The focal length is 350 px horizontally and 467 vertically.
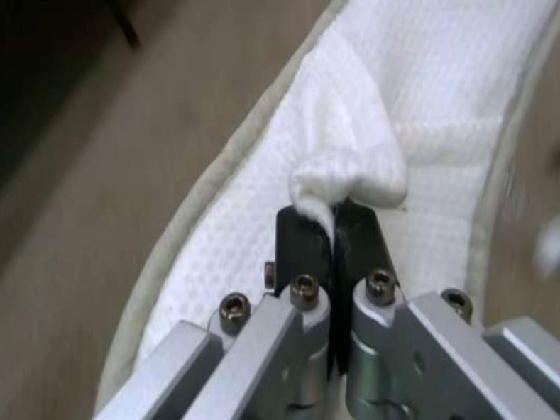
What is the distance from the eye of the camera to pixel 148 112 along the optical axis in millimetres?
688

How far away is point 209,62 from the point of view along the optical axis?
709 mm

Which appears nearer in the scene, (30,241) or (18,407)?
(18,407)

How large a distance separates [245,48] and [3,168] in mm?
552

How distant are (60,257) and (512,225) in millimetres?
651

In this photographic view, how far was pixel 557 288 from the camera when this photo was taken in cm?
34.8

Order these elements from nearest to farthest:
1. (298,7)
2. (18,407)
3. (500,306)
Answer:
(500,306) → (18,407) → (298,7)

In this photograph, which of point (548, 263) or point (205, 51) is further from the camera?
point (205, 51)

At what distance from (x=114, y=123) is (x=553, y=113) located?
743mm

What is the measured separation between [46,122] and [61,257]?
0.34m

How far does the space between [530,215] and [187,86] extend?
591 mm

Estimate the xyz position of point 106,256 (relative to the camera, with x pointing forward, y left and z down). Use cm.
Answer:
(54.3, 26.9, 5.4)

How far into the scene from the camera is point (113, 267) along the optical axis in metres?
0.53

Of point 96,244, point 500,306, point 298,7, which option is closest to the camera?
point 500,306

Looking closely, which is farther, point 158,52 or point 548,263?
point 158,52

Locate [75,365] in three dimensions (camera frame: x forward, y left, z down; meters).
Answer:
(0.466, 0.271, 0.155)

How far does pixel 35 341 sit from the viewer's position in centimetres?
50.4

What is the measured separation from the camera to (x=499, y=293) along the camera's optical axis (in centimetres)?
35.9

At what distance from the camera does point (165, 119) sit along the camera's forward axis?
0.66m

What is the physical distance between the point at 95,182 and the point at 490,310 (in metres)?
0.63

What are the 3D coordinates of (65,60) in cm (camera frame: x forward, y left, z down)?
(90.0, 55.6, -29.2)

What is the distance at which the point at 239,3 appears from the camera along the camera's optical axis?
0.79 metres

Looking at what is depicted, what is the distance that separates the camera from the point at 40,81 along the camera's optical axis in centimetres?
88.4
